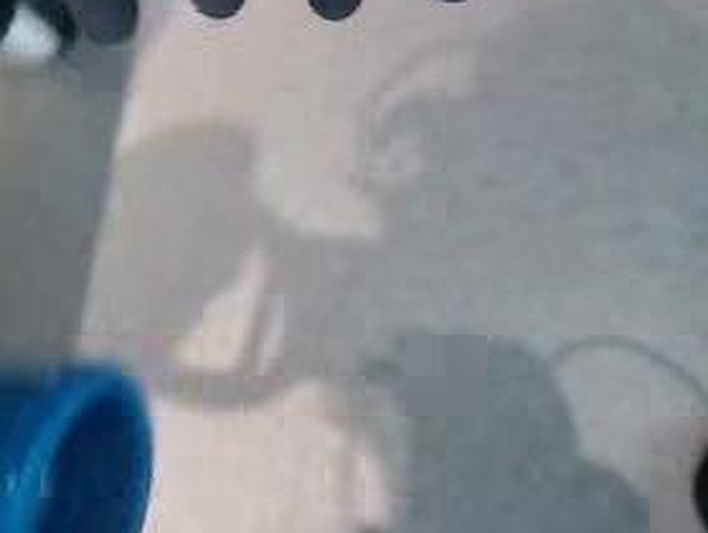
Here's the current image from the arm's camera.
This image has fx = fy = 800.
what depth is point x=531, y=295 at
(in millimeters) Maybe 447 millimeters.
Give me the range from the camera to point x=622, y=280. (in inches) Estimated at 17.8 inches.
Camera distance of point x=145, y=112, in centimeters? Depth: 47.1 centimeters.
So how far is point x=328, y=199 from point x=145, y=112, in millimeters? I'd say 126 millimeters.
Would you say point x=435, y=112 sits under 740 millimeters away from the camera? Yep
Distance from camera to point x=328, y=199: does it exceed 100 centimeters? Nope
